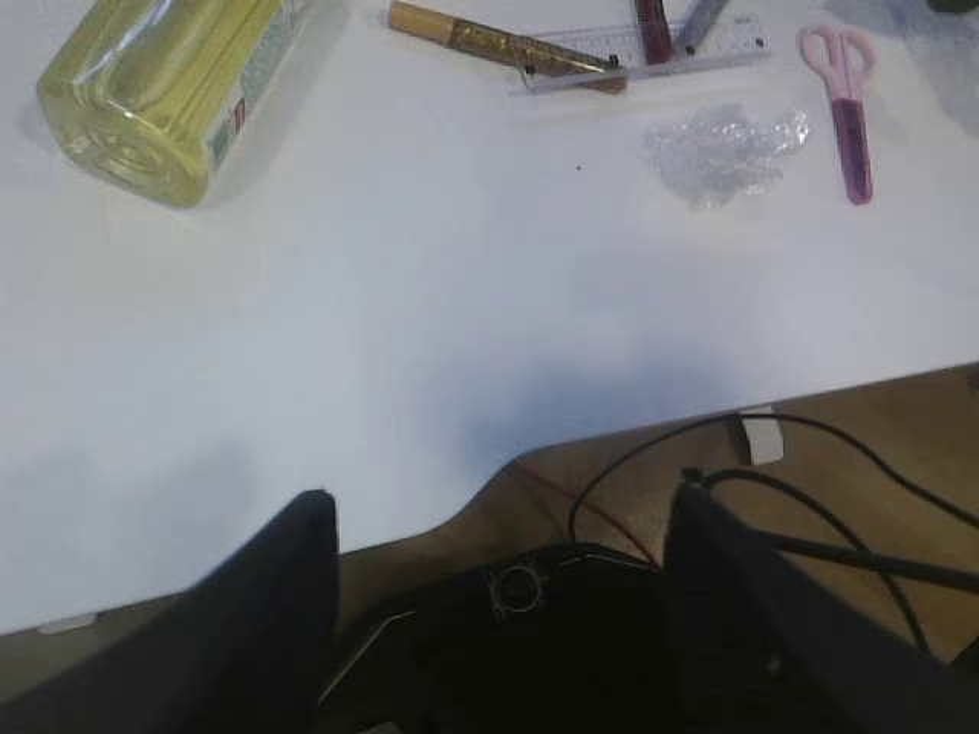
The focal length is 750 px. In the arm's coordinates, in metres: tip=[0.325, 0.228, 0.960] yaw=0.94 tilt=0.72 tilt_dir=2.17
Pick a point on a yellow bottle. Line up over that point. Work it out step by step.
Yellow bottle: at (147, 95)
Spot straight below the gripper: (358, 560)
Error right in the image ~ -0.092 m
Error up in the image ~ 0.158 m
Image right, in the arm's axes = (cos(yaw), sin(yaw)) = (cos(0.94), sin(0.94)) = (0.590, 0.808)
Image up, in the arm's axes = (-sin(yaw), cos(yaw)) = (-0.808, 0.590)
Move = error right * image right + error up * image up = -0.092 * (0.590, 0.808) + 0.158 * (-0.808, 0.590) = (-0.182, 0.019) m
Goal = tip + move = (0.325, 0.228) + (-0.182, 0.019) = (0.143, 0.247) m
Length of the move = sqrt((-0.182)**2 + 0.019**2) = 0.183 m
Lined up before moving (within 0.02 m)? 0.183 >= 0.02, so no
